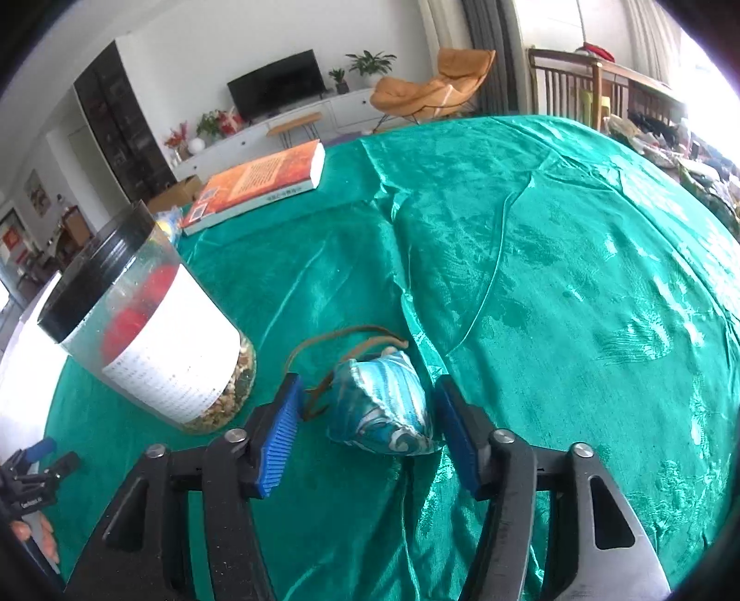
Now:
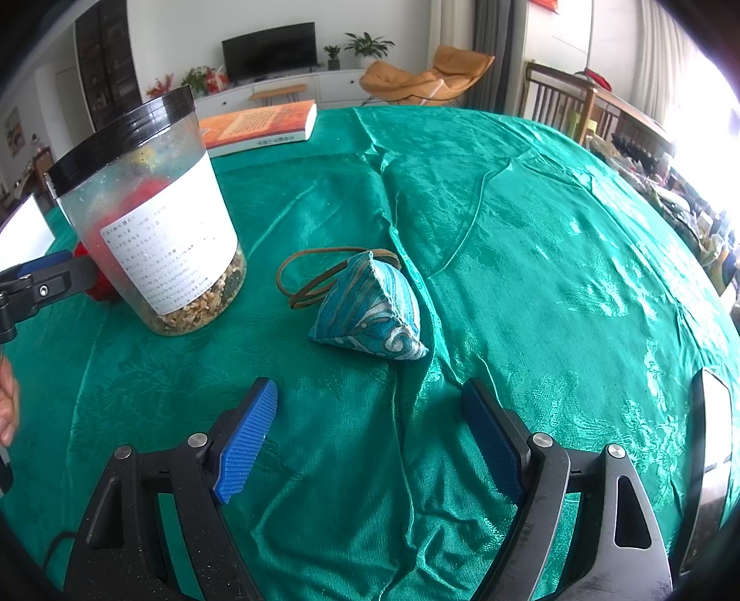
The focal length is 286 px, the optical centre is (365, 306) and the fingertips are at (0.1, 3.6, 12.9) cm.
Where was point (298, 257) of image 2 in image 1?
[307, 346]
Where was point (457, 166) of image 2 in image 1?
[474, 195]
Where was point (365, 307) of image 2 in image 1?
[359, 415]
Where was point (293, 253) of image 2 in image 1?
[303, 340]
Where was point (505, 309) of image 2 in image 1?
[532, 381]
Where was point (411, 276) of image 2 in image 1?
[423, 358]
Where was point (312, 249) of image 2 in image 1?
[321, 334]
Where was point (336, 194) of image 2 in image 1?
[345, 257]
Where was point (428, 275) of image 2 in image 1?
[446, 351]
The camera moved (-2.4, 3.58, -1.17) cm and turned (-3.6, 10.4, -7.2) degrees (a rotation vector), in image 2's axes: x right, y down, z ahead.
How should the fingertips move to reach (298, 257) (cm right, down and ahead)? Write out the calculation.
In image 1: (307, 346)
Lens distortion: small
Without the rotation = (307, 346) rotated by (3.6, -10.4, 7.2) degrees = (247, 318)
Parallax in y = 318 - 257 = 61 px
Pixels from centre = 318 - 306 = 12 px
Depth = (focal length · move down - pixels from centre · move ahead) / parallax = (286 · 3.58 - 12 · (-1.17)) / 61 = (1023.88 - (-14.04)) / 61 = 1037.92 / 61 = 17.0 cm
Right of the camera = (x - centre x) · depth / focal length = (298 - 365) · 17.0 / 286 = -4.0 cm
Down from the camera = (y - centre y) · depth / focal length = (257 - 306) · 17.0 / 286 = -2.9 cm
From the fingertips = (right, down, depth) - fingertips = (-4.0, -2.9, 17.0) - (0.1, 3.6, 12.9) = (-4.1, -6.5, 4.1) cm
Would closing now pinch that exact spot? no
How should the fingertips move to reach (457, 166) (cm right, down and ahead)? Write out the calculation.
In image 1: (474, 195)
Lens distortion: too large to triangulate
Estimated depth ≈ 25.5 cm
Right of the camera ≈ 9.3 cm
Down from the camera ≈ -14.2 cm
From the fingertips = (right, down, depth) - fingertips = (9.3, -14.2, 25.5) - (0.1, 3.6, 12.9) = (9.2, -17.8, 12.6) cm
Would closing now pinch that exact spot? no
